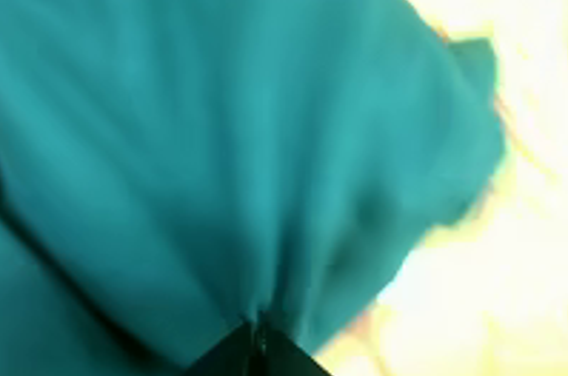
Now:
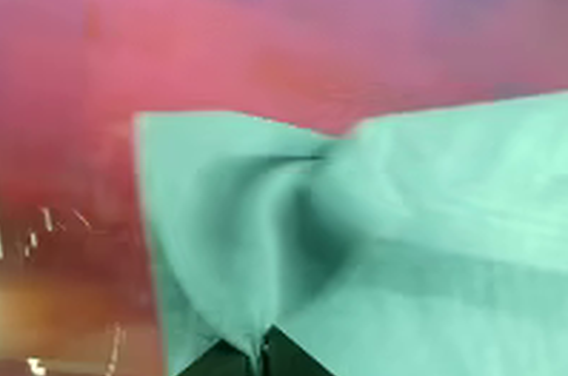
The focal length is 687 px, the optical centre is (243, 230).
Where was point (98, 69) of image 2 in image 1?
out of view
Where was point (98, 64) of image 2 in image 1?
out of view
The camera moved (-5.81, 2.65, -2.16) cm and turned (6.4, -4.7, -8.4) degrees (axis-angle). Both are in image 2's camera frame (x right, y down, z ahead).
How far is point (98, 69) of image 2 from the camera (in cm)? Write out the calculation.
Same point in image 1: out of view, so can't triangulate
Depth ~ 25.0 cm
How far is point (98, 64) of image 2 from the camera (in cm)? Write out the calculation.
Same point in image 1: out of view, so can't triangulate
Depth ~ 25.0 cm
